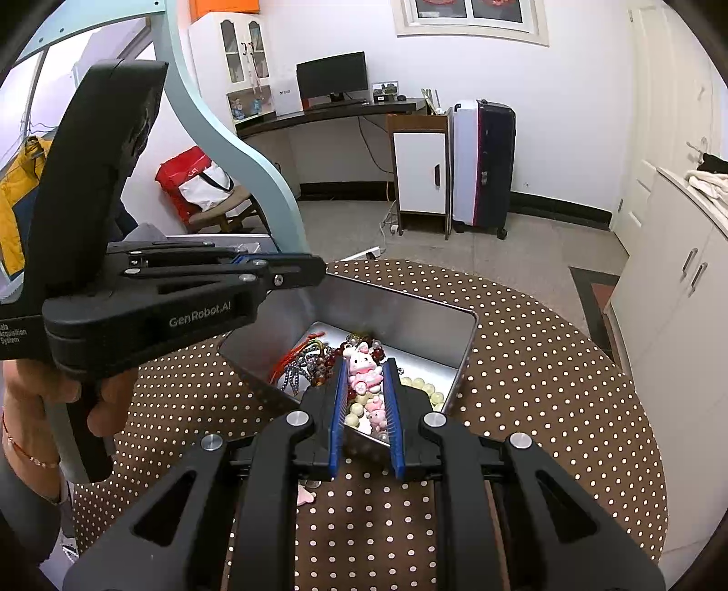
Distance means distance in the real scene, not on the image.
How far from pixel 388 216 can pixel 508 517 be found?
1.899 meters

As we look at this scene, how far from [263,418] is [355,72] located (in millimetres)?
1996

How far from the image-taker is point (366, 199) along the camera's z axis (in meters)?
2.120

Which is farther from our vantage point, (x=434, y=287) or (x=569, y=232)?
(x=569, y=232)

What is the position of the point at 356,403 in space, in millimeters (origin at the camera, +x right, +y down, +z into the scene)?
(-5, 74, 187)

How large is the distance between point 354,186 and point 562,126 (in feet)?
5.543

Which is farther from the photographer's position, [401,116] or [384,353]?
[401,116]

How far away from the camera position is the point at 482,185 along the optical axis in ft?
4.431

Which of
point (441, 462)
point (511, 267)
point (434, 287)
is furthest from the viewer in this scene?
point (511, 267)

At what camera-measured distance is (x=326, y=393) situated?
9.4 centimetres

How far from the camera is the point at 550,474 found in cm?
4.9

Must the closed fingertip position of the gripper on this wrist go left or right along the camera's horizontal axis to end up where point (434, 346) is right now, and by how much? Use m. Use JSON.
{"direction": "right", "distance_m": 0.050}

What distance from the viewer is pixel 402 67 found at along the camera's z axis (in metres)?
1.404

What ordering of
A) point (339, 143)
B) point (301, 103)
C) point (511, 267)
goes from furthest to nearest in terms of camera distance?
point (339, 143), point (301, 103), point (511, 267)

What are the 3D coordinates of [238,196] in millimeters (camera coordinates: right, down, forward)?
(-708, -575, 1420)

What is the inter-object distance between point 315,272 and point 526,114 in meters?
2.033

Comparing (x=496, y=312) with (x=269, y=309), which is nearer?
(x=269, y=309)

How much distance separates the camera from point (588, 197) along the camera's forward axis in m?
1.515

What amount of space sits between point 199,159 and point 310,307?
173.6cm

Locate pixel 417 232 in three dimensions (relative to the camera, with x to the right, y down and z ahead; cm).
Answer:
(33.2, -38.9, 165.9)

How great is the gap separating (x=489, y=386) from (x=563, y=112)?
81.85 inches

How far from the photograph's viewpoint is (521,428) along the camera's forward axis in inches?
6.18

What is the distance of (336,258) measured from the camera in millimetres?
1559

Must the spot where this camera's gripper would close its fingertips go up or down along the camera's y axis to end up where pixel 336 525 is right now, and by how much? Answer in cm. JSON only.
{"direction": "down", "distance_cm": 10.4}

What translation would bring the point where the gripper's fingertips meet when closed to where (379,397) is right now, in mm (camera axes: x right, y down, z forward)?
(11, 35, 63)

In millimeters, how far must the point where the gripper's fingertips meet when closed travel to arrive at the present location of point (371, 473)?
81

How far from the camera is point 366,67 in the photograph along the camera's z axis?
1.400m
